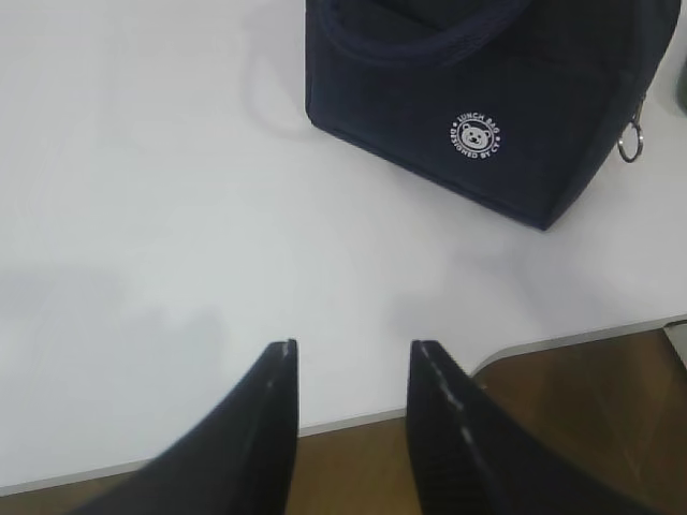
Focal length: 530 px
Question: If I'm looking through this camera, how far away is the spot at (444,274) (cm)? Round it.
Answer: 33

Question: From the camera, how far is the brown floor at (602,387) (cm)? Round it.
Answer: 29

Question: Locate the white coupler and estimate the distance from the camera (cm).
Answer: White coupler not visible

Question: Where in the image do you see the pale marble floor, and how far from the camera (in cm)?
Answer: Can't see any pale marble floor

